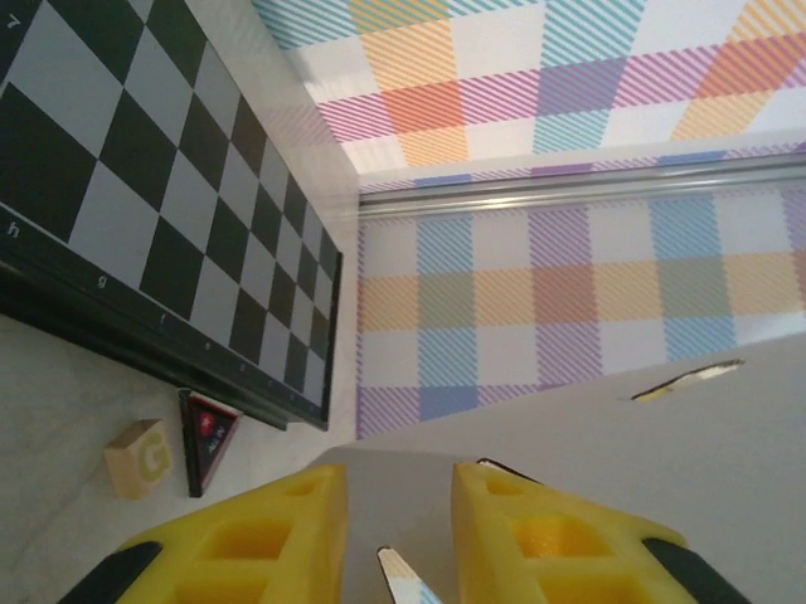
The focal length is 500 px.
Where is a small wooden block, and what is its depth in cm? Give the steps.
Position in the image: (139, 458)
Endpoints: (130, 425), (148, 493)
Span in the image = √((148 - 130)² + (493 - 425)²) = 70 px
Physical span ≈ 3.7 cm
Distance = focal length × physical span / span in the image = 500 × 3.7 / 70 = 26.4 cm
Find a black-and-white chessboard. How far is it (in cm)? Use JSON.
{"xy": [165, 215], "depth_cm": 23.8}
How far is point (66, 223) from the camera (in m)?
0.182
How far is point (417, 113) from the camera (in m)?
0.600
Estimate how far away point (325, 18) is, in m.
0.453
